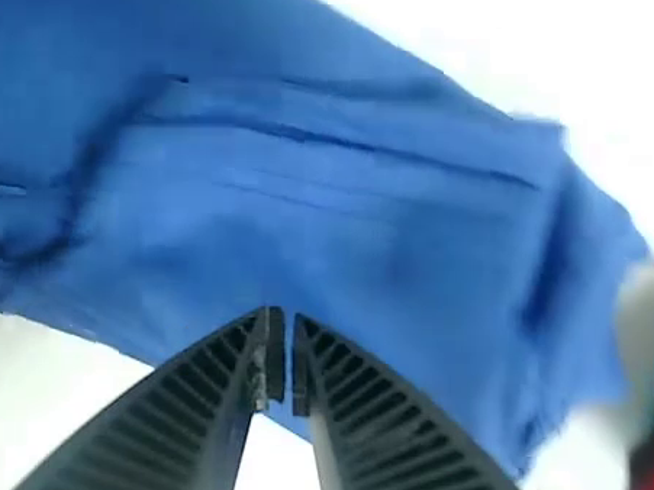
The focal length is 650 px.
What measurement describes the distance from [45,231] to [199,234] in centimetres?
4.2

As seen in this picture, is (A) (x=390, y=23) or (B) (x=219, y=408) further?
(A) (x=390, y=23)

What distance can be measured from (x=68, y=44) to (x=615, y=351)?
17.7 centimetres

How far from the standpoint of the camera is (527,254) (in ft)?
0.61

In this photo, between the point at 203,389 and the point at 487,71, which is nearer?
the point at 203,389

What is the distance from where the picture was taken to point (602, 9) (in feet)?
0.56

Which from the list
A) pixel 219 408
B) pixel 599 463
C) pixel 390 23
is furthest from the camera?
pixel 599 463

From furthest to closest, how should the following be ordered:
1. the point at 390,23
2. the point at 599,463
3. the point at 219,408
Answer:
the point at 599,463 > the point at 390,23 > the point at 219,408

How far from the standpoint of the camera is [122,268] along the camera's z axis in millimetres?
183

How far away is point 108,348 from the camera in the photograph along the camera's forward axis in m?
0.19

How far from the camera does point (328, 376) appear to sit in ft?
0.37

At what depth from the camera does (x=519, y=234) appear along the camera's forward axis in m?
0.18

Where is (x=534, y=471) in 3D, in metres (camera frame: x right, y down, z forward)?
(0.066, 0.072, 0.210)

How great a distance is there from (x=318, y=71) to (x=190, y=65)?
0.111ft

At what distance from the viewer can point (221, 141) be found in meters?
0.18

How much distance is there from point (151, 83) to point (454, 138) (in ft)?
0.27

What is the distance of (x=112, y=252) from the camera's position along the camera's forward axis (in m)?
0.18

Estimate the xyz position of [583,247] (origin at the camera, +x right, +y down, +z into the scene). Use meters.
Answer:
(0.072, 0.001, 0.186)

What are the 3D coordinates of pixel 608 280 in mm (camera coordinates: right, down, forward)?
(80, 10, 188)

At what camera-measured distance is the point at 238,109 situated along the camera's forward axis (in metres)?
0.17

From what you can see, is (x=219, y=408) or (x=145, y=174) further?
(x=145, y=174)

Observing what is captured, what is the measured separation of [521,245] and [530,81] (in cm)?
4.5
